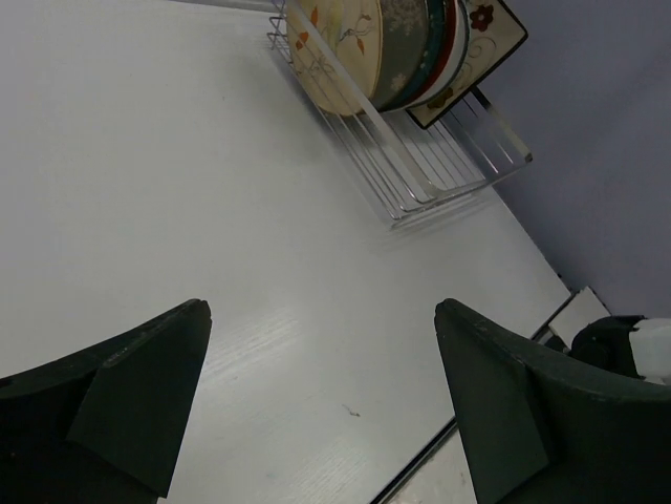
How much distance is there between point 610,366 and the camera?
48.2 centimetres

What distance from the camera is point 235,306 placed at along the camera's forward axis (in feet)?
1.356

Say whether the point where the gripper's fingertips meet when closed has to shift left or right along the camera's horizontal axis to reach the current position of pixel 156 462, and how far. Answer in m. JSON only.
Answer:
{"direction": "left", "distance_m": 0.042}

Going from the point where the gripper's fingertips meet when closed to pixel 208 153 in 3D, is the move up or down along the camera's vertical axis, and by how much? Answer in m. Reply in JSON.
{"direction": "up", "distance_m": 0.141}

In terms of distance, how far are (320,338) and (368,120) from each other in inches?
16.33

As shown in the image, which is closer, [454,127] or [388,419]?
[388,419]

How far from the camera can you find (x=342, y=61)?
54.3 centimetres

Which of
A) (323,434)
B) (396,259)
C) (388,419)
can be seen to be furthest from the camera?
(396,259)

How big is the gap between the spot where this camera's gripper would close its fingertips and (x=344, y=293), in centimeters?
34.0

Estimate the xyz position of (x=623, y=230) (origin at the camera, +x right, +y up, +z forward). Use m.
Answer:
(0.498, 0.048, 0.710)

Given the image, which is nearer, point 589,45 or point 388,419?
point 388,419

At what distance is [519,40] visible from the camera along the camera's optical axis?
598 millimetres

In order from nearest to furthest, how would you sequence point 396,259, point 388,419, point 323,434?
1. point 323,434
2. point 388,419
3. point 396,259

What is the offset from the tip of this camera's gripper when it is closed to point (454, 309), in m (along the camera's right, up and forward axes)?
(0.042, 0.000, -0.021)

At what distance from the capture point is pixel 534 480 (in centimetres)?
7.6

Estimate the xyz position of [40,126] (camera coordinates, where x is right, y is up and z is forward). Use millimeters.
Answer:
(-293, 129, 398)

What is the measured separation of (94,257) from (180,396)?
30.2 cm

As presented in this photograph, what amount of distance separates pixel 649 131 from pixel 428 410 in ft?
1.867

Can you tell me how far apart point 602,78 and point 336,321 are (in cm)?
60.7

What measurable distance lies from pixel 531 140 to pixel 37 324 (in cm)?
80.6

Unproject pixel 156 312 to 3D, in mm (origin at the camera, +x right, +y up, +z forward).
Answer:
(-166, -50, 373)

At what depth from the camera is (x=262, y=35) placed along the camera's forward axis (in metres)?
0.671

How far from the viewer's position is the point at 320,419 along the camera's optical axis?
15.70 inches

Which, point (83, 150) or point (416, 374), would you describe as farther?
point (416, 374)

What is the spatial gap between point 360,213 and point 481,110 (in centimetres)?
43.2

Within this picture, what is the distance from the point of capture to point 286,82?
0.639 metres

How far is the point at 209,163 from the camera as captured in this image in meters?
0.485
